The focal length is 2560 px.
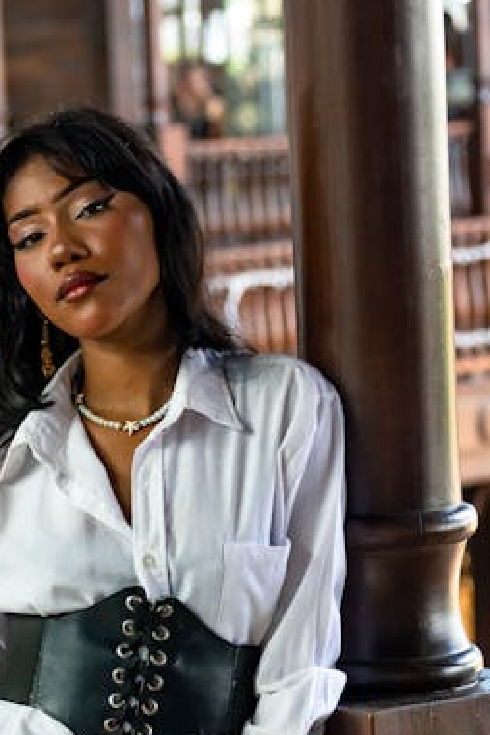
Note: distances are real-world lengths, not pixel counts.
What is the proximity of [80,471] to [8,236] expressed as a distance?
280mm

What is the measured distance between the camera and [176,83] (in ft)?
66.1

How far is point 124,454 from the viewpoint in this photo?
2.74 metres

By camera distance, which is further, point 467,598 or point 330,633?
point 467,598

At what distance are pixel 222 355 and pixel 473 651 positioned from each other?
44cm

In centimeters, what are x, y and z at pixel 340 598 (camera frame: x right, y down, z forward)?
(10, 25, 275)

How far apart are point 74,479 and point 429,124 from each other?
0.56m

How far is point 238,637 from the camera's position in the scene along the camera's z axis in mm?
2617

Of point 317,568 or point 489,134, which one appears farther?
point 489,134

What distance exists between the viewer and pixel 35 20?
18986 millimetres

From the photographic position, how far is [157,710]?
260 centimetres

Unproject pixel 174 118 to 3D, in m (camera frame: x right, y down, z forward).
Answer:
(-0.55, -1.92, 19.88)

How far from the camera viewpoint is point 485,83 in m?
16.3

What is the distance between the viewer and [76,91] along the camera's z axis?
18.6 metres

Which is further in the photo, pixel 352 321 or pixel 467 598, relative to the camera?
pixel 467 598

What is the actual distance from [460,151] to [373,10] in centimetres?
1351

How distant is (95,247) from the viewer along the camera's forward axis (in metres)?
2.70

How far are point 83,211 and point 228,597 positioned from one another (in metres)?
0.44

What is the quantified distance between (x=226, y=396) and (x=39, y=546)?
254mm

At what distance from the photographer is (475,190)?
16.0 meters

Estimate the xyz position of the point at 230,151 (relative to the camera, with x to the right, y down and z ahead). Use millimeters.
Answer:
(-85, -1259, 14983)
